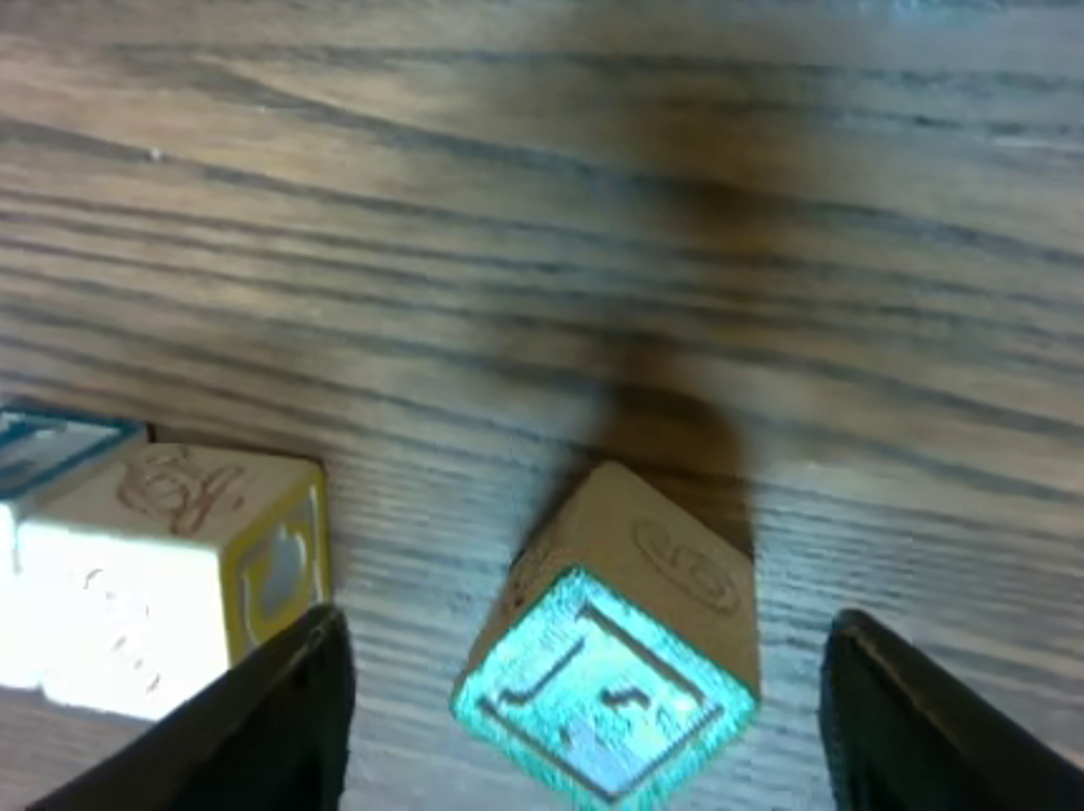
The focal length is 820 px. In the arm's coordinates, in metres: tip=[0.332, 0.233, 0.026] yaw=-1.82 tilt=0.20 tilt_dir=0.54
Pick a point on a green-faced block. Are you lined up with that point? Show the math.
Green-faced block: pixel (608, 683)
Going straight down, the gripper lands at: (585, 634)
Error right in the picture: about 0.003 m
Error up in the picture: about -0.007 m
Picture right, in the arm's axes = (cos(yaw), sin(yaw)) = (cos(-1.82), sin(-1.82)) = (-0.247, -0.969)
Picture up, in the arm's axes = (-sin(yaw), cos(yaw)) = (0.969, -0.247)
Move = error right * picture right + error up * picture up = 0.003 * (-0.247, -0.969) + (-0.007) * (0.969, -0.247) = (-0.008, -0.001) m
Goal = tip + move = (0.332, 0.233) + (-0.008, -0.001) = (0.324, 0.232) m
Length of the move = sqrt((-0.008)^2 + (-0.001)^2) = 0.008 m
Lined up (within 0.02 m)? 0.008 < 0.02, so yes
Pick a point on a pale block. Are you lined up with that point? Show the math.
Pale block: pixel (172, 555)
Going straight down, the gripper lands at: (585, 634)
Error right in the picture: about -0.055 m
Error up in the picture: about 0.005 m
Picture right, in the arm's axes = (cos(yaw), sin(yaw)) = (cos(-1.82), sin(-1.82)) = (-0.247, -0.969)
Picture up, in the arm's axes = (-sin(yaw), cos(yaw)) = (0.969, -0.247)
Move = error right * picture right + error up * picture up = -0.055 * (-0.247, -0.969) + 0.005 * (0.969, -0.247) = (0.018, 0.052) m
Goal = tip + move = (0.332, 0.233) + (0.018, 0.052) = (0.350, 0.285) m
Length of the move = sqrt(0.018^2 + 0.052^2) = 0.055 m
Lined up (within 0.02 m)? 0.055 >= 0.02, so no
